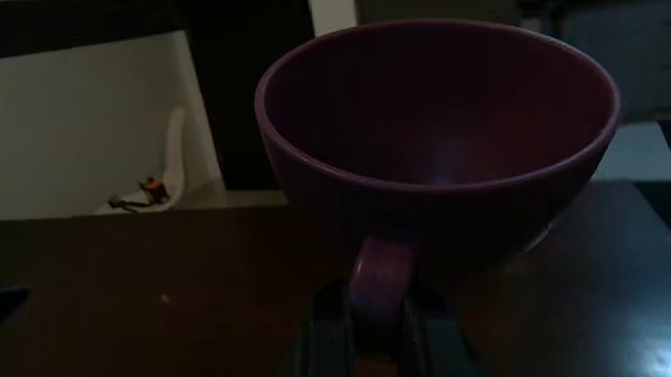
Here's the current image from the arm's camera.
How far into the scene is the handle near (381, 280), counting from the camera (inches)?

3.9 inches

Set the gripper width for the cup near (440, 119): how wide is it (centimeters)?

7.9 centimeters

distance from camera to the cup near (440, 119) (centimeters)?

16.8 centimeters

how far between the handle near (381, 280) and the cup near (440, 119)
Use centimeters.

8.8 centimeters

